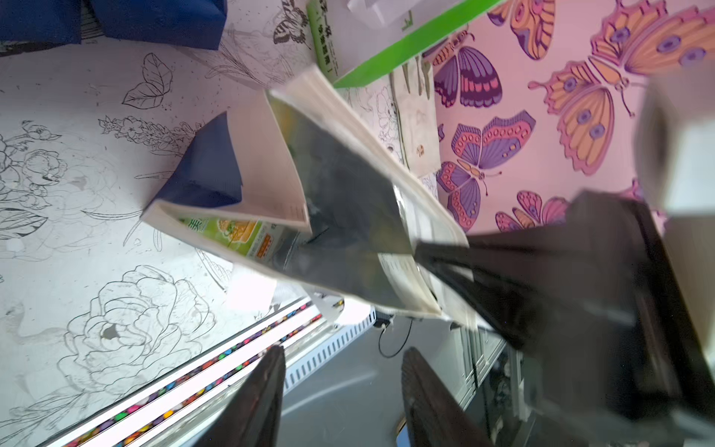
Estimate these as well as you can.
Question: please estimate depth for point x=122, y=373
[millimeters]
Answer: 285

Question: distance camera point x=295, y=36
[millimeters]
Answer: 403

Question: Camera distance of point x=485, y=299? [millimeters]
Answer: 139

